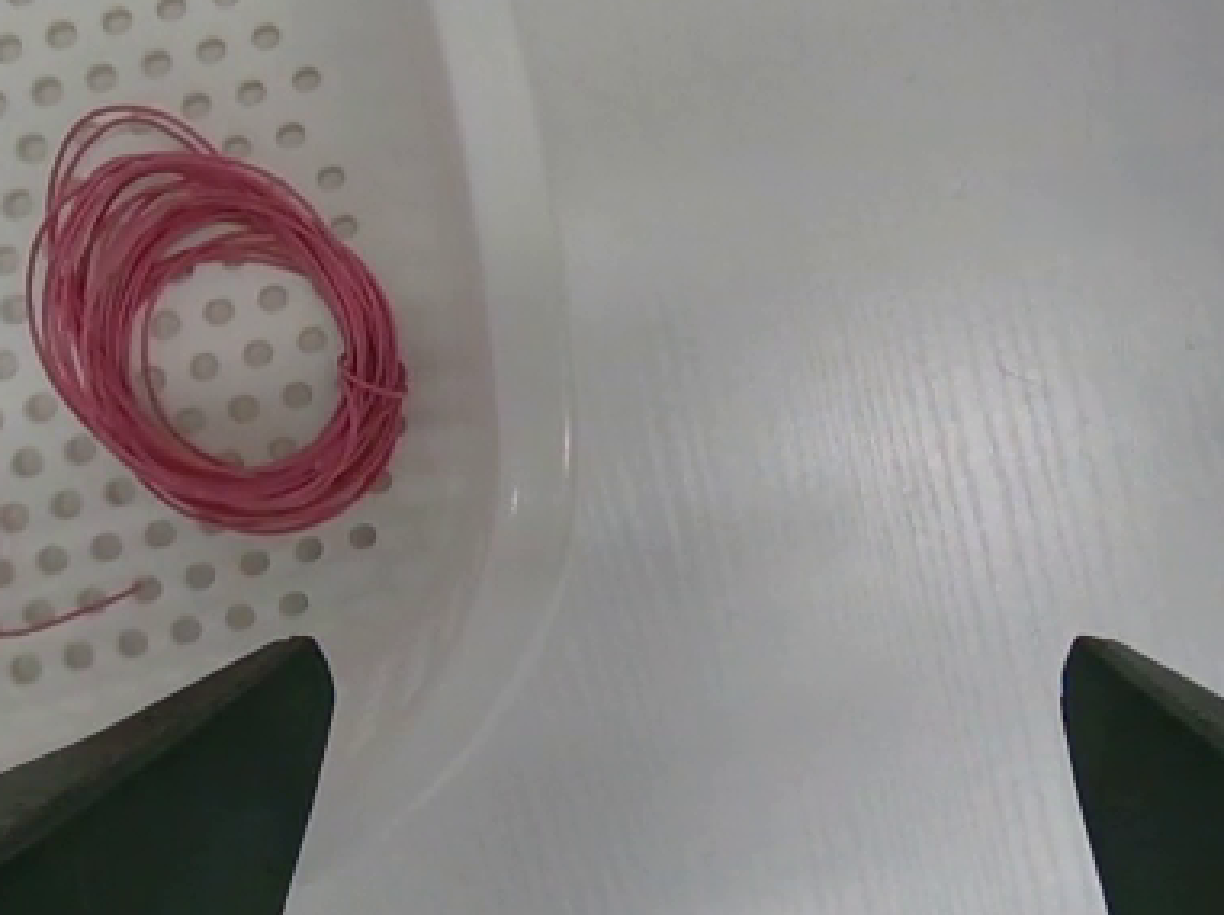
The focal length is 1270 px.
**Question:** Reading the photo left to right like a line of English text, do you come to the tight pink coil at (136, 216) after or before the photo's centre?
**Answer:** before

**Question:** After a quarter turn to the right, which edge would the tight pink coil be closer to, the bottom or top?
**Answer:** top

